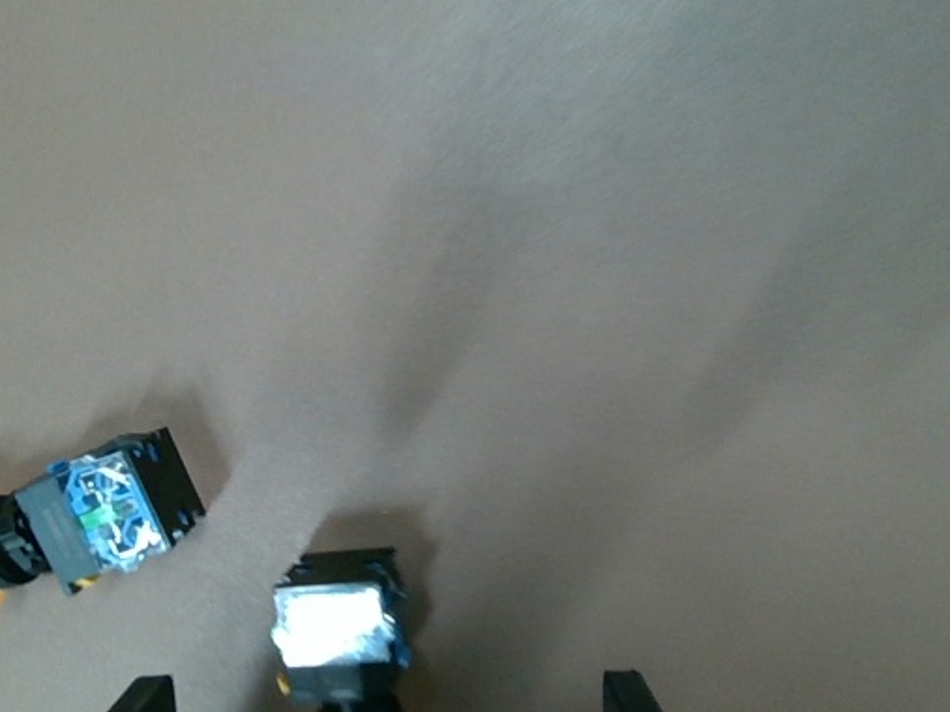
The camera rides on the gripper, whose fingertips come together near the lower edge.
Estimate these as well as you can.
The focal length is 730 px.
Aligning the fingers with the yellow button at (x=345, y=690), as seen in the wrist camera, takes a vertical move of 1 inch down.
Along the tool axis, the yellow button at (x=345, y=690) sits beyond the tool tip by 2 inches.
